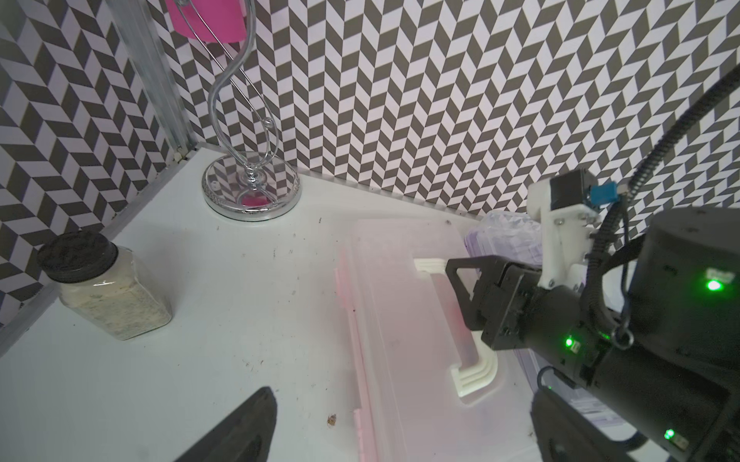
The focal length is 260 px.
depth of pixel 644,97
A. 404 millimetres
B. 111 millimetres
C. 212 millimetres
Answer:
A
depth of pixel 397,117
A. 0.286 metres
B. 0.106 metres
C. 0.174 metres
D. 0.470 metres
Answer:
D
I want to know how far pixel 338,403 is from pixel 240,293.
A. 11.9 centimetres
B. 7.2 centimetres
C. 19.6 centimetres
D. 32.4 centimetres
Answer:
C
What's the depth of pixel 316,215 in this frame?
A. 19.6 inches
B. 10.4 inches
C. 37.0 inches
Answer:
A
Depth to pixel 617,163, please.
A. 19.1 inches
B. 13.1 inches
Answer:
A
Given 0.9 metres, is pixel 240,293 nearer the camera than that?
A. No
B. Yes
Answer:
B
